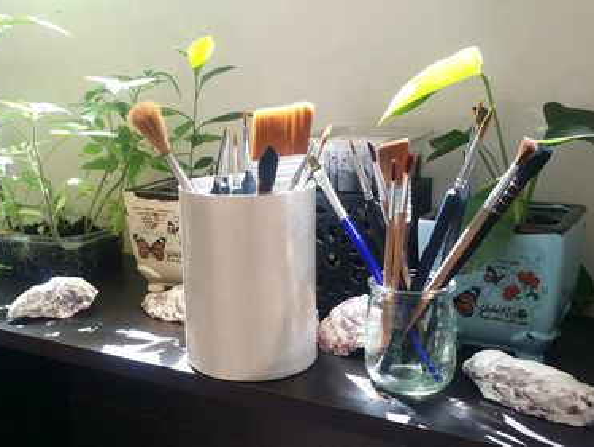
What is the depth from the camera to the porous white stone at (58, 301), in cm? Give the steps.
Edges: (13, 300), (96, 297)
Physical span across the line of sight ≈ 9.4 cm
Span in pixels = √((96 - 13)² + (300 - 297)²) = 83 px
Focal length ≈ 650 px
Depth = focal length × physical span / span in pixels = 650 × 9.4 / 83 = 73.6 cm
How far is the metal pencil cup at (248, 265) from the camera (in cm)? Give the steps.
Edges: (247, 195), (249, 381)
Physical span across the line of sight ≈ 15.8 cm
Span in pixels = √((249 - 247)² + (381 - 195)²) = 186 px
Depth = focal length × physical span / span in pixels = 650 × 15.8 / 186 = 55.2 cm
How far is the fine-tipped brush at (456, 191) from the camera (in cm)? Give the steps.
Edges: (487, 108), (422, 289)
Physical span across the line of sight ≈ 15.3 cm
Span in pixels = √((487 - 422)² + (289 - 108)²) = 192 px
Depth = focal length × physical span / span in pixels = 650 × 15.3 / 192 = 51.8 cm
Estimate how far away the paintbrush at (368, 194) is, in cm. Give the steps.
Edges: (356, 145), (379, 261)
Physical span across the line of sight ≈ 10.2 cm
Span in pixels = √((379 - 356)² + (261 - 145)²) = 118 px
Depth = focal length × physical span / span in pixels = 650 × 10.2 / 118 = 56.2 cm
